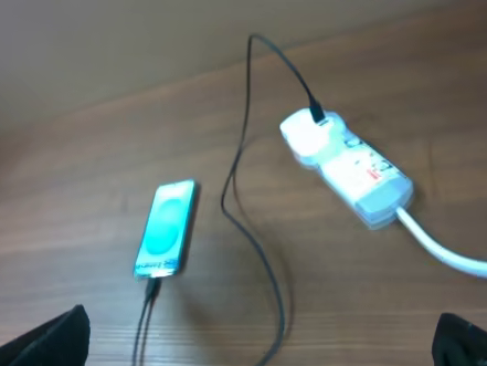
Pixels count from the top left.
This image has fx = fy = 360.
[INFO] the white adapter near (369, 183) distance (gripper tips): 33.8 cm
[INFO] gripper advance needed to reach the phone near (162, 250): 32.8 cm
[INFO] the phone near (162, 250) left or right of hand: left
